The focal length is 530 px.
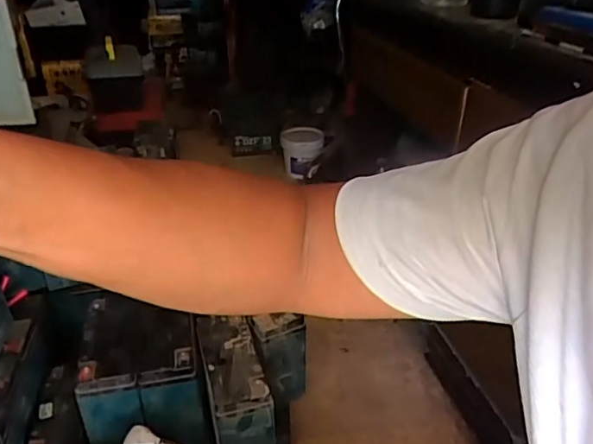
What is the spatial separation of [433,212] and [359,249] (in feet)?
0.151

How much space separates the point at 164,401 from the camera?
700mm

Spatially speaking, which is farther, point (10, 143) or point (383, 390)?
point (383, 390)

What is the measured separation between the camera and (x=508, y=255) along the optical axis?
0.870 feet

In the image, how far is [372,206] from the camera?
30.4 centimetres

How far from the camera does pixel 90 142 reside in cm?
140.7

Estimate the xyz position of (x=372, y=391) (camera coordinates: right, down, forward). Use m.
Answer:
(0.155, 0.347, 1.089)

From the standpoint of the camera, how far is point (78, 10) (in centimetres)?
196.0

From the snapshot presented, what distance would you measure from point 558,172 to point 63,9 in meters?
2.052

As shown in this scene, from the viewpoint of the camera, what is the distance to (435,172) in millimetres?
300

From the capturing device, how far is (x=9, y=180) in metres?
0.206

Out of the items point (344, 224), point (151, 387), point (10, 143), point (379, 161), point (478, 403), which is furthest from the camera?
point (379, 161)

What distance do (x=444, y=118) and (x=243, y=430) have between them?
690mm

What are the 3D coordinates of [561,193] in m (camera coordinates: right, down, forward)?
(0.121, -0.013, 0.246)

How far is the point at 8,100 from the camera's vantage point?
3.531 feet

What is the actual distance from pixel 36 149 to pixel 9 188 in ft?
0.071

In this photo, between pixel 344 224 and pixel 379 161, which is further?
pixel 379 161

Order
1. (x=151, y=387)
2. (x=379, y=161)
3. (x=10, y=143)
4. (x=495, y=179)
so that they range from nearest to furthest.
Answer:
1. (x=10, y=143)
2. (x=495, y=179)
3. (x=151, y=387)
4. (x=379, y=161)

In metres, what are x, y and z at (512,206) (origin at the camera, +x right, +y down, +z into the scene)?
(0.106, -0.008, 0.263)

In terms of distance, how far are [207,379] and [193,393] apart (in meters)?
0.026

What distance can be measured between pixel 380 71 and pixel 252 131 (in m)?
1.229

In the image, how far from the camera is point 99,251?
0.250m
